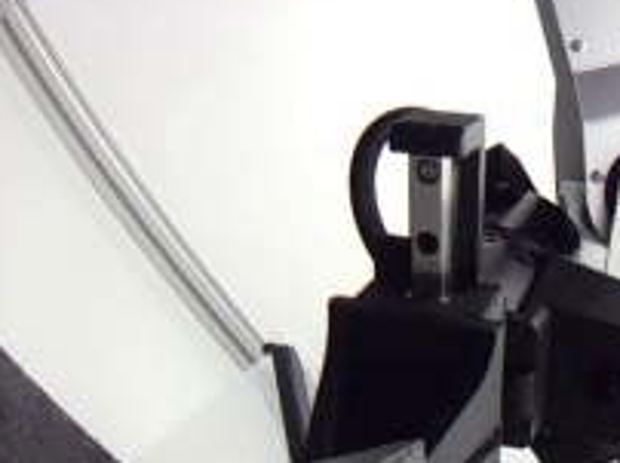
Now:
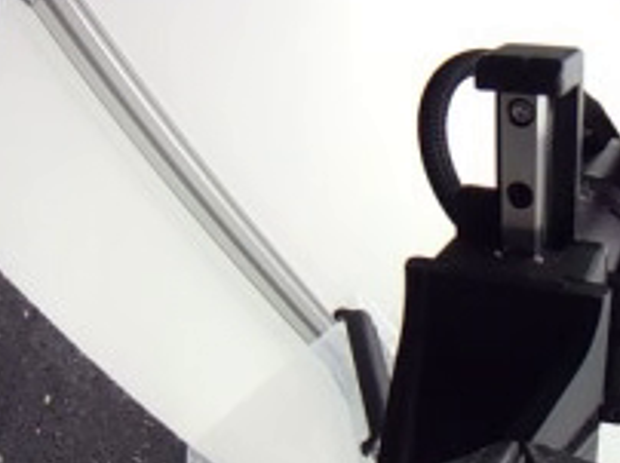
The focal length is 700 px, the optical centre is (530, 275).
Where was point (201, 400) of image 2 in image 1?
[137, 423]
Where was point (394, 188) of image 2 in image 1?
[330, 224]
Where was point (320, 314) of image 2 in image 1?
[255, 344]
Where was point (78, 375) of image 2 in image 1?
[22, 396]
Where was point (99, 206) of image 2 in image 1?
[47, 233]
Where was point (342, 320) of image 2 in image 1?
[269, 353]
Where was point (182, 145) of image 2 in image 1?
[128, 174]
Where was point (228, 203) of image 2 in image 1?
[170, 233]
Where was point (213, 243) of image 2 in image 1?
[154, 271]
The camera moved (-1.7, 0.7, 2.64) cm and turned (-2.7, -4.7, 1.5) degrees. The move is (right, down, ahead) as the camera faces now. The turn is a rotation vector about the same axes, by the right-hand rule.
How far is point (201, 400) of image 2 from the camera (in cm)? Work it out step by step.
In image 1: (137, 423)
Lens distortion: too large to triangulate
Depth by eye ≈ 54.1 cm
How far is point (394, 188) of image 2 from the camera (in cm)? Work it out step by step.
In image 1: (330, 224)
Lens distortion: small
Corrected for the turn = (330, 224) rotated by (2.7, 4.7, -1.5) degrees = (388, 196)
Shift in y = 196 - 188 = 8 px, too small to triangulate
Depth by eye ≈ 84.1 cm
